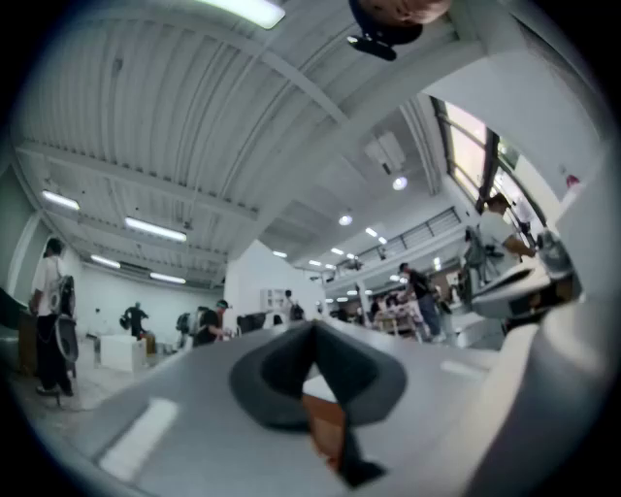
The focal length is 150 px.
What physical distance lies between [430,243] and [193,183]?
6.93 m

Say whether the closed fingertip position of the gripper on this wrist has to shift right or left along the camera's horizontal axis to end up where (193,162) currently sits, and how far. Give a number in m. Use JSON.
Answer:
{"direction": "left", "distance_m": 1.472}

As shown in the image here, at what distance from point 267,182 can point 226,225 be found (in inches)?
49.56

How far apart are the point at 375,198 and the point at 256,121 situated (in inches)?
261.46

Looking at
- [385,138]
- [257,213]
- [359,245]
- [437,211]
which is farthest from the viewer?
[359,245]

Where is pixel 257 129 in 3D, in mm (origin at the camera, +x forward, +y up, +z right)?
(1221, 1256, -570)

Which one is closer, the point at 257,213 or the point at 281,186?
the point at 281,186

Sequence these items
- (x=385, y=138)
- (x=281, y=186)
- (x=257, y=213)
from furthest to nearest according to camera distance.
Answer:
1. (x=385, y=138)
2. (x=257, y=213)
3. (x=281, y=186)

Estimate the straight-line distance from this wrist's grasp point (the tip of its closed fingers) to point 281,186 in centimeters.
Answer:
192.7

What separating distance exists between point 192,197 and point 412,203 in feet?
24.58

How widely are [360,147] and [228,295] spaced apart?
19.362 feet

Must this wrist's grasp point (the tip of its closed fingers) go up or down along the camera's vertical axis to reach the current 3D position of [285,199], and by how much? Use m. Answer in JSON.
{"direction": "up", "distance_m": 0.719}

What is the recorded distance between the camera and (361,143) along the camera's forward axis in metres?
4.19

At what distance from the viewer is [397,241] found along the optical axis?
6.05 metres

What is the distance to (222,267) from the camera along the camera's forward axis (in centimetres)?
361.2

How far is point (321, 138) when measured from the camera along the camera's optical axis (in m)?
1.36

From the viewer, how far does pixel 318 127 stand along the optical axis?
1.33 meters

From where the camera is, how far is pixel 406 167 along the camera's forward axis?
4648 millimetres

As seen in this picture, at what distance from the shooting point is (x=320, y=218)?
300.12 inches

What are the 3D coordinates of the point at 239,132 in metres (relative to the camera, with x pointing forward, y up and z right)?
(1.225, 1.261, -0.785)

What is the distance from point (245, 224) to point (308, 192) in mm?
4145

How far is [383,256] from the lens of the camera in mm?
6380

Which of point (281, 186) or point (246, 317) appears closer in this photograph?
point (281, 186)

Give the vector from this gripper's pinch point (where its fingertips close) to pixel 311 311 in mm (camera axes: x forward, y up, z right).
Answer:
(4907, -2191, -9)

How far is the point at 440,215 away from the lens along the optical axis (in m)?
4.78

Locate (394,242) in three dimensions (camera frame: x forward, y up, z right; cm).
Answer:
(615.4, 31.7, 377.8)

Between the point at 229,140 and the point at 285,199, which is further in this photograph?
the point at 285,199
